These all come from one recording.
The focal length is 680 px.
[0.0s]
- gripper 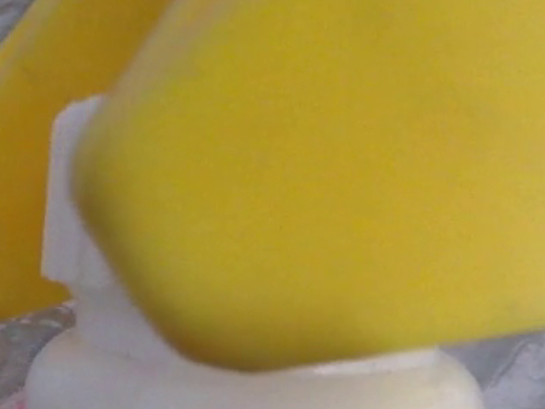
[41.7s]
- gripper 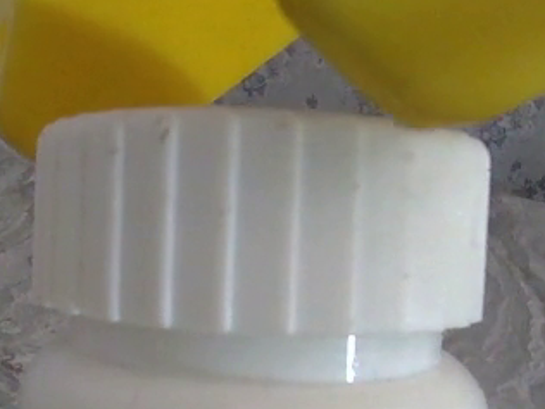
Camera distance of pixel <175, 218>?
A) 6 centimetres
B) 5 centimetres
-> B
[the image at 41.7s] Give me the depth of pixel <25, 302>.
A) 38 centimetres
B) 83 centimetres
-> A
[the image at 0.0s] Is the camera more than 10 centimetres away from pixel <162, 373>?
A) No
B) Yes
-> A
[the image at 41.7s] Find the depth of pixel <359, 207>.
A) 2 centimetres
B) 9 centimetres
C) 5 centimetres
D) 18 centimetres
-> C
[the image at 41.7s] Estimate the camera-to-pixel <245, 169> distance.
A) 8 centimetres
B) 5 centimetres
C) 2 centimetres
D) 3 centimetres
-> B
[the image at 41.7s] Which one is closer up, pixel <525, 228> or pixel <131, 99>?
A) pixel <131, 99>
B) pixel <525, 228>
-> A
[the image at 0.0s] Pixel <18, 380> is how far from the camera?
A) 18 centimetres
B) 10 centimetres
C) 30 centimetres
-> C
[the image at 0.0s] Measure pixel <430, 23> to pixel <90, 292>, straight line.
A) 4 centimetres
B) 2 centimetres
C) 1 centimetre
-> A
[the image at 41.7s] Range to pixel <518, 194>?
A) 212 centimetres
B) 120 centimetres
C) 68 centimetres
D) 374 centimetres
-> C
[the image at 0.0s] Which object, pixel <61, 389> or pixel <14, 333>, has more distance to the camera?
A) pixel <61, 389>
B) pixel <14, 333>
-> B
